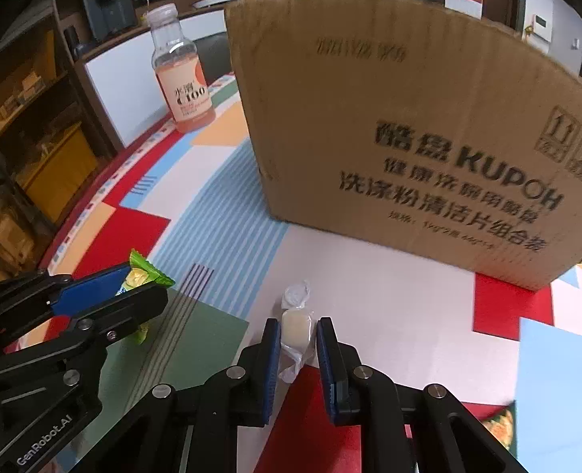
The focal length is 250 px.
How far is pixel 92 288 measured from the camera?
95 mm

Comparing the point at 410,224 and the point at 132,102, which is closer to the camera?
the point at 410,224

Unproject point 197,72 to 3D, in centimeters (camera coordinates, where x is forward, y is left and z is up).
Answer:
(25.5, 12.2, 21.6)

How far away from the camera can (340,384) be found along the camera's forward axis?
2.60 inches

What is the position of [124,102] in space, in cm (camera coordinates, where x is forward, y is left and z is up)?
(66.2, 61.2, 51.0)

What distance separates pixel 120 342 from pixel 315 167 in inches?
7.20

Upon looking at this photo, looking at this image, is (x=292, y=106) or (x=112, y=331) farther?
(x=292, y=106)

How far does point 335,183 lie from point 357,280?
0.063 meters

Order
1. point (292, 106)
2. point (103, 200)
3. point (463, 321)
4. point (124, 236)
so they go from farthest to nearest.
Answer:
point (103, 200)
point (124, 236)
point (463, 321)
point (292, 106)

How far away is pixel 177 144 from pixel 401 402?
347 mm

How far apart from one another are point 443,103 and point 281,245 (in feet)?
0.444

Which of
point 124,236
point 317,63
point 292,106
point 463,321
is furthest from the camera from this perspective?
point 124,236

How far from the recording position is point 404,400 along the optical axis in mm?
60

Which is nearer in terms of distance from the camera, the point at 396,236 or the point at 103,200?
the point at 396,236

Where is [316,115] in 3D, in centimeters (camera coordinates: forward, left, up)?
(10.1, -1.1, 5.5)

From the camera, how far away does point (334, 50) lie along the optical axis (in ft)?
0.239

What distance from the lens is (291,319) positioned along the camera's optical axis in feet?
0.377

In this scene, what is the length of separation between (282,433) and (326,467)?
3.2cm

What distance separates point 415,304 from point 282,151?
0.120m

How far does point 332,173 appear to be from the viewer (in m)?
0.127

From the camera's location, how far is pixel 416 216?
126 millimetres

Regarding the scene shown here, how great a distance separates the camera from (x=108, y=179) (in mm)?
275

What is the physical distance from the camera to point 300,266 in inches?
6.42
